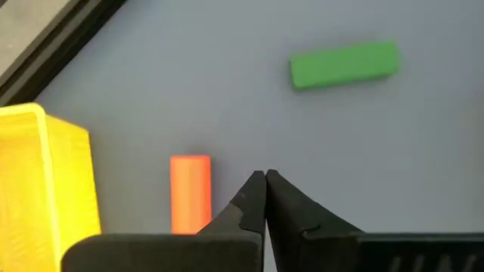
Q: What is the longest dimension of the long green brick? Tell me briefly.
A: Estimated 7.5 cm.
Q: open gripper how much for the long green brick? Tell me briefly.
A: 2.5 cm, roughly.
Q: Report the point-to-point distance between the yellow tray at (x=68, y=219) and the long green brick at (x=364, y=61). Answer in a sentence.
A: It's about 24.0 cm.
